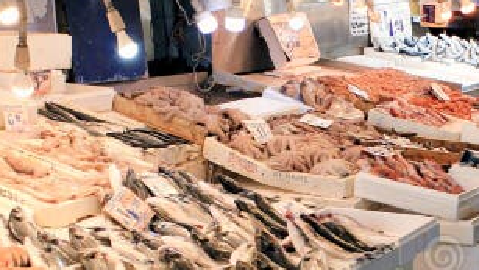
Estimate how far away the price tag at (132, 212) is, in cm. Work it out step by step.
Opposite edges: (109, 195), (149, 226)
Real span ≈ 24.8 cm
Span in the image = √((149 − 109)² + (226 − 195)²) = 51 px
Focal length ≈ 1040 px
Distance = focal length × real span / span in the image = 1040 × 24.8 / 51 = 505.7 cm
